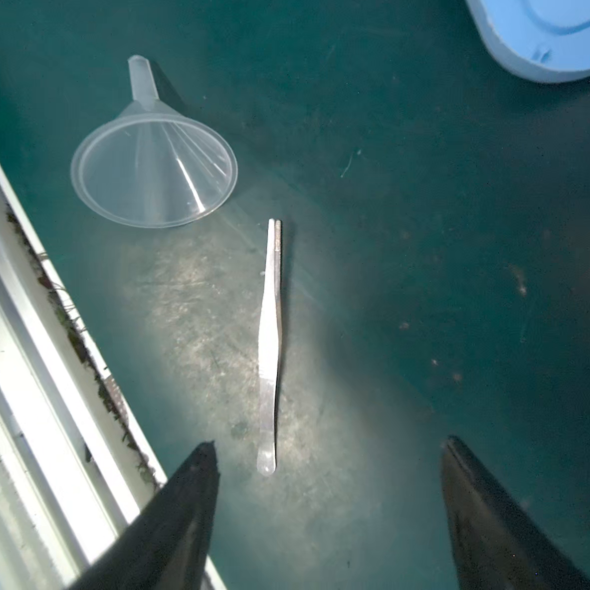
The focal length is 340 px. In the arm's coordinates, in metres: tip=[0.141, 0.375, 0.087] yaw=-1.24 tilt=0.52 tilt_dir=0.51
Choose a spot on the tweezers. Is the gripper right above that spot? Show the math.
Tweezers: at (271, 275)
Where the gripper would land: (334, 381)
Gap right in the image ≈ -0.031 m
Gap up in the image ≈ 0.050 m
Image right, in the arm's axes = (cos(yaw), sin(yaw)) = (cos(-1.24), sin(-1.24)) = (0.325, -0.946)
Image up, in the arm's axes = (-sin(yaw), cos(yaw)) = (0.946, 0.325)
Move = gap right × image right + gap up × image up = -0.031 × (0.325, -0.946) + 0.050 × (0.946, 0.325) = (0.037, 0.046) m
Target = tip + move = (0.141, 0.375) + (0.037, 0.046) = (0.178, 0.421) m
Length of the move = √(0.037² + 0.046²) = 0.059 m
Lined up (within 0.02 m)? 0.059 ≥ 0.02, so no
